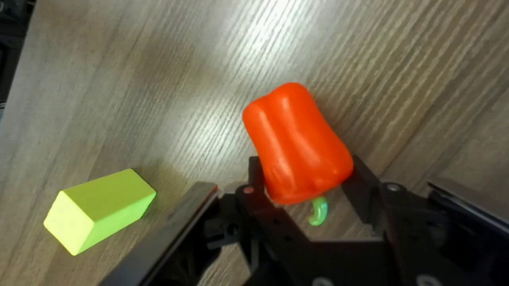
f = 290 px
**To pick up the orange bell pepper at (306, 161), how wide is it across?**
Somewhere near 1.6 in.

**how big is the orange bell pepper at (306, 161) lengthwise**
2.2 in or so.

